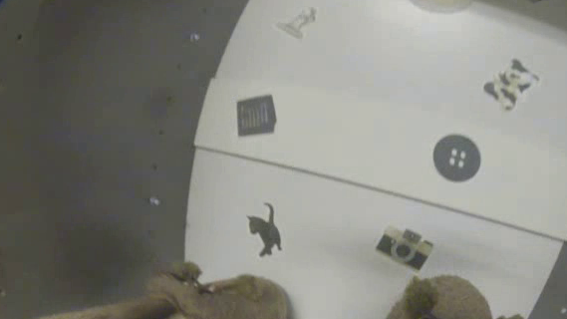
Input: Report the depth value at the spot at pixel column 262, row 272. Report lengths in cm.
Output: 28.1 cm
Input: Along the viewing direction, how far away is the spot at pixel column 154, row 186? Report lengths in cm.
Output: 27.2 cm
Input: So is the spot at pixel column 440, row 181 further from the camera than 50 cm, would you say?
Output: no
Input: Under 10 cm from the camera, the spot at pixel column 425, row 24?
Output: no
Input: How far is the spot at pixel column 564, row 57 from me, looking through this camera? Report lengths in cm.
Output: 18.8 cm
